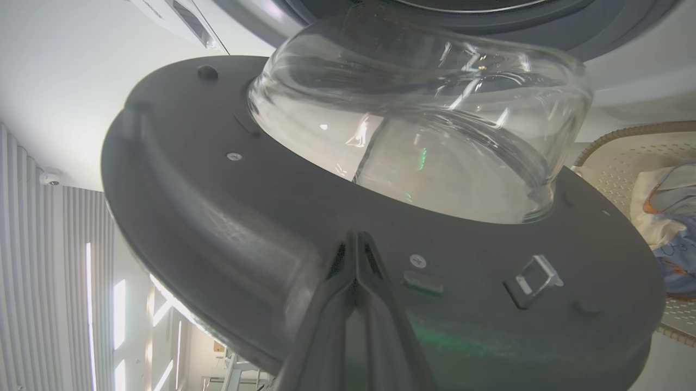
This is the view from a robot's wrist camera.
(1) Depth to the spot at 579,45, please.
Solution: ~26 centimetres
